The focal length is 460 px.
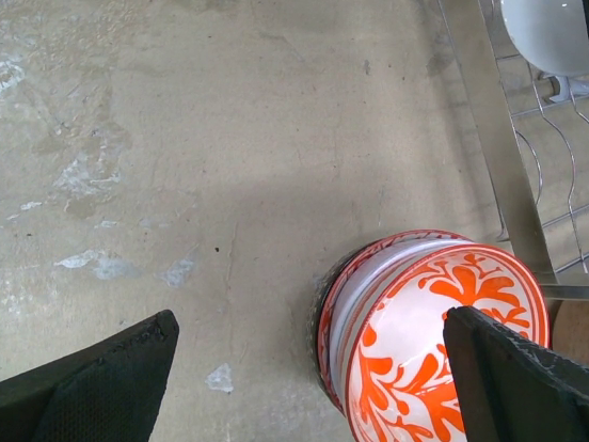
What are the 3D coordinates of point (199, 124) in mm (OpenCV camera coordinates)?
(-57, -58, 288)

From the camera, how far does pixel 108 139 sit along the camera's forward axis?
0.890 feet

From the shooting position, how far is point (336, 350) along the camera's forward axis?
0.204 metres

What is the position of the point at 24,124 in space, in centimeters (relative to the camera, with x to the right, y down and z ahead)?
(-14.2, -5.1, 25.9)

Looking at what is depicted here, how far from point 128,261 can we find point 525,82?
0.345 metres

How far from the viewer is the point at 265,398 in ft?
0.942

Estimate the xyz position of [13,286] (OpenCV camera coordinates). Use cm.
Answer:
(-14.4, 3.4, 25.0)

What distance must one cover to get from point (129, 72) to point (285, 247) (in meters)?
0.138

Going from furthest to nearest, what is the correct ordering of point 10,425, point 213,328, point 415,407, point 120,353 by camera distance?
point 213,328, point 415,407, point 120,353, point 10,425

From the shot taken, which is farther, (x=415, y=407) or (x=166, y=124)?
(x=166, y=124)

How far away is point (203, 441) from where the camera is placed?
0.274m

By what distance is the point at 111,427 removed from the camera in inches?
4.24

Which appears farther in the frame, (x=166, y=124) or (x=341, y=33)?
(x=341, y=33)

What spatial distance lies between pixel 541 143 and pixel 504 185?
0.421 ft

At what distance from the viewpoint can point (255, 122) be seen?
0.300 metres

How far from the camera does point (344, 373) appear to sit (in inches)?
7.59

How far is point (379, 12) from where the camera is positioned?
0.338 metres

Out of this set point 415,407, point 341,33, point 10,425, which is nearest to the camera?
point 10,425

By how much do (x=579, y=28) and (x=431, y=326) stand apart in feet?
0.669

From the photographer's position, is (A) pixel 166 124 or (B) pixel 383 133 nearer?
(A) pixel 166 124

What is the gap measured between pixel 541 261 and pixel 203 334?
218 mm

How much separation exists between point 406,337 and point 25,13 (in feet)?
0.883

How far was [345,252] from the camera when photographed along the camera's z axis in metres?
0.313
